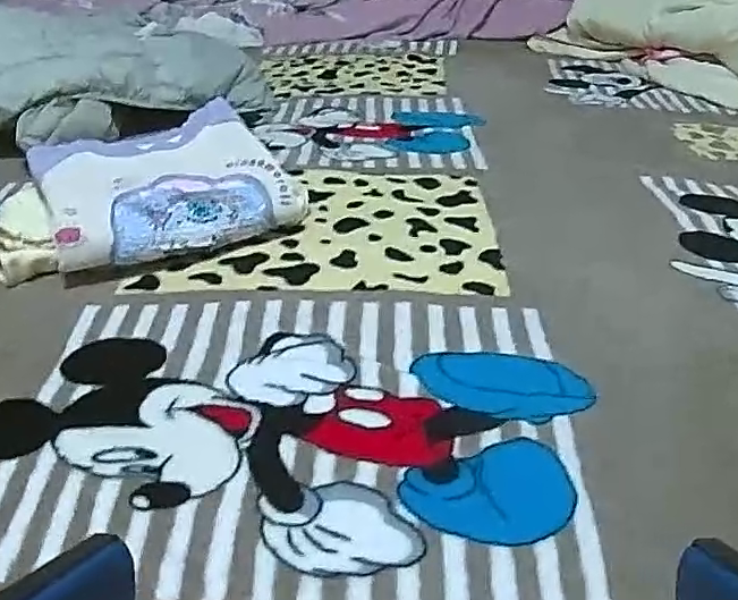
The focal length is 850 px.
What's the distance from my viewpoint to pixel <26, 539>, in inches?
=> 16.1 in
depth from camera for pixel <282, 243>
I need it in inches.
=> 28.4 in
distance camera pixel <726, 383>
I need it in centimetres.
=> 52.8 cm
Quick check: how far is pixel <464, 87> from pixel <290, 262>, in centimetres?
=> 61.6 cm
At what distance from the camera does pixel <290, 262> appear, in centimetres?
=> 68.5 cm
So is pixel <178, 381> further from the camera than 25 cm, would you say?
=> yes
